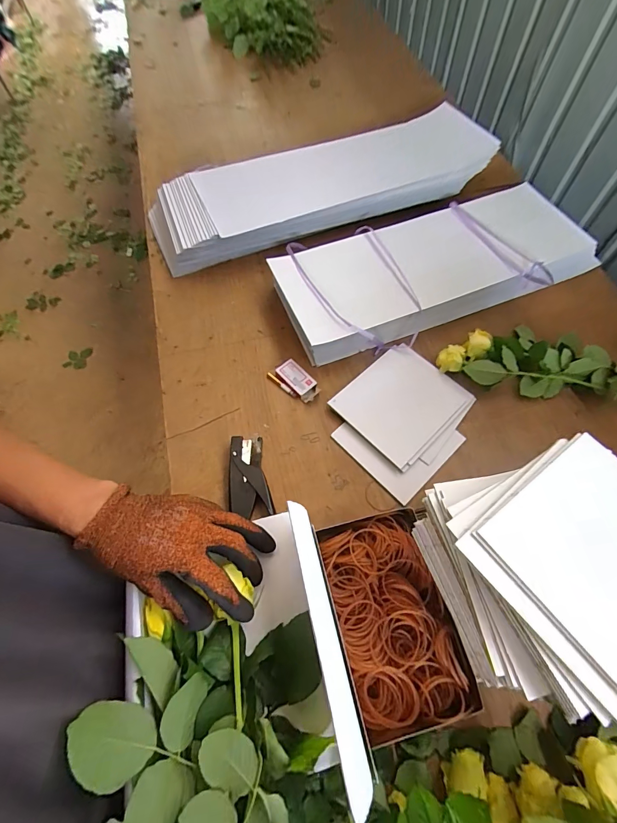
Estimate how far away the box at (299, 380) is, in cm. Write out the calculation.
Edge pixels: (282, 363), (314, 396)
True span ≈ 8.0 cm
Apparent span = sqrt((314 - 282)^2 + (396 - 363)^2) = 46 px
Focal length ≈ 350 px
Depth = focal length * true span / apparent span = 350 * 8.0 / 46 = 60.9 cm
